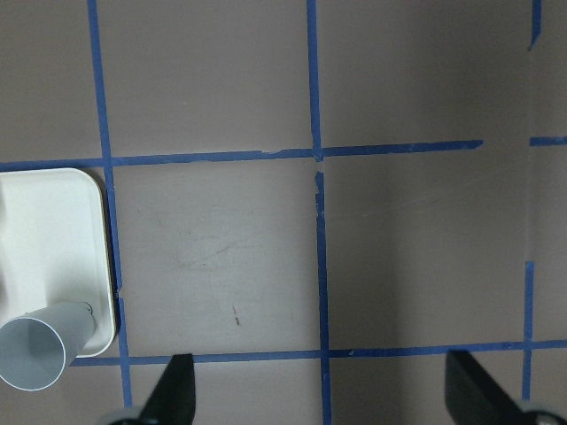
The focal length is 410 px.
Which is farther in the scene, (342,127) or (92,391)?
(92,391)

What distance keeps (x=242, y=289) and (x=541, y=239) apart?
35.3 cm

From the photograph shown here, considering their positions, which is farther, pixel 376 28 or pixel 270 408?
pixel 270 408

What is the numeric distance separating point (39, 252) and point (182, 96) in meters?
0.248

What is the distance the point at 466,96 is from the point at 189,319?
40.8cm

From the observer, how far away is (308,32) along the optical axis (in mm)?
449

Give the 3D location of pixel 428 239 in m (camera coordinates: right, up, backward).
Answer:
(0.165, -0.029, -0.475)

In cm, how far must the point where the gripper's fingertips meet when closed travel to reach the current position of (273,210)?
32.0

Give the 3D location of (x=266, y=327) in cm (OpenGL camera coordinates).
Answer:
(-2.3, -13.5, -49.0)

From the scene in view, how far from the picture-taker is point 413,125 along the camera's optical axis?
460 mm

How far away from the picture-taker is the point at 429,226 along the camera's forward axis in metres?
0.473

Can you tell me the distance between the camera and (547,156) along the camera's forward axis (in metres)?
0.463

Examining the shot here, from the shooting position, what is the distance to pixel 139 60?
0.455 meters

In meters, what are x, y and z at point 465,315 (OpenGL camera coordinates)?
(0.212, -0.120, -0.486)

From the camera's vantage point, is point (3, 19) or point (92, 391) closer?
point (3, 19)

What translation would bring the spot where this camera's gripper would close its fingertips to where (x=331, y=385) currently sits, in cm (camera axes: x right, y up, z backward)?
(4.3, -15.1, -33.8)

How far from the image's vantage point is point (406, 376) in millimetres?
496

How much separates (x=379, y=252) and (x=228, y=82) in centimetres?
25.9

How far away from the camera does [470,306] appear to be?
48.5 cm

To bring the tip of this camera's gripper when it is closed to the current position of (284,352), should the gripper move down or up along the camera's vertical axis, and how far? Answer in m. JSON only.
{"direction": "down", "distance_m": 0.109}

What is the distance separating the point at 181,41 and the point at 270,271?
27.7cm

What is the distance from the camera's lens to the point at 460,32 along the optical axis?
44.7 centimetres

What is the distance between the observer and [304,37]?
1.476 ft

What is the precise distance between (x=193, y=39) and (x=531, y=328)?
1.682 feet

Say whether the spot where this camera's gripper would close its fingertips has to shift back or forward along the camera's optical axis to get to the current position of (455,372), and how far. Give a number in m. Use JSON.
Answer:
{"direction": "back", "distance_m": 0.024}
